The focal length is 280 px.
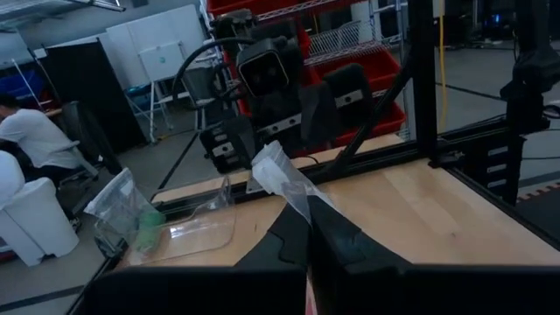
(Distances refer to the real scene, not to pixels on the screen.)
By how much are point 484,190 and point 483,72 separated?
4.19 meters

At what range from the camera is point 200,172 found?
3.05 m

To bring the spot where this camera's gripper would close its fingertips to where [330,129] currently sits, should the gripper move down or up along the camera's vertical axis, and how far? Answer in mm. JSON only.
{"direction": "up", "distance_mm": 49}

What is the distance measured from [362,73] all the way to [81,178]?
317.6 cm

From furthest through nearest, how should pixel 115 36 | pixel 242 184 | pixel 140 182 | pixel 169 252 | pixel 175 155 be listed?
1. pixel 115 36
2. pixel 175 155
3. pixel 140 182
4. pixel 242 184
5. pixel 169 252

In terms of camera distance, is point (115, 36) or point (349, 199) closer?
point (349, 199)

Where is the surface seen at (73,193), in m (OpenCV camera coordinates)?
(-2.015, 0.327, 2.716)

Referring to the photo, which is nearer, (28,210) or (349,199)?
(349,199)

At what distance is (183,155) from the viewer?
12.068 ft

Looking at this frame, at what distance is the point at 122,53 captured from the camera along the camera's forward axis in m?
4.37

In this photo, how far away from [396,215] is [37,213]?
2.50m

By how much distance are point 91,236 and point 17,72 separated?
3153 millimetres

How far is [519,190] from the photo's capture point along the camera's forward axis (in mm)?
1567

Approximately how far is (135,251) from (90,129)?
270.6 centimetres

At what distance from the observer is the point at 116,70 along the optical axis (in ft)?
14.59

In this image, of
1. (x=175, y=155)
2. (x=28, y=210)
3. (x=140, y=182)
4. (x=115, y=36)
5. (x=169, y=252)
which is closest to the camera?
(x=169, y=252)

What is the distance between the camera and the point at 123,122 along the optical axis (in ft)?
13.79

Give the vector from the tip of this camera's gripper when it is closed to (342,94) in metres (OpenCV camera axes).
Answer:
(0.053, -0.087, 0.183)

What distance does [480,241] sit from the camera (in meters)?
0.41

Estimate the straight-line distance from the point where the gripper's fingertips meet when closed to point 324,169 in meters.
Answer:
0.59

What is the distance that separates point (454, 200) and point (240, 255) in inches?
15.77

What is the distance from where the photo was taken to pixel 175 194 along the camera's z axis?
0.80 m

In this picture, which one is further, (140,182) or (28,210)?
(140,182)

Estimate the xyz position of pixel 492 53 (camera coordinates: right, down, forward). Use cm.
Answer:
(334.8, -169.1, 445.9)

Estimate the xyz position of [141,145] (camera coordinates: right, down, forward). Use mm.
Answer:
(-2260, -230, 4534)

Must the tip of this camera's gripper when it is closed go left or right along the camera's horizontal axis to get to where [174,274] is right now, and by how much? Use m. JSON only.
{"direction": "left", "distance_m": 0.023}

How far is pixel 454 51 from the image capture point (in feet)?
17.24
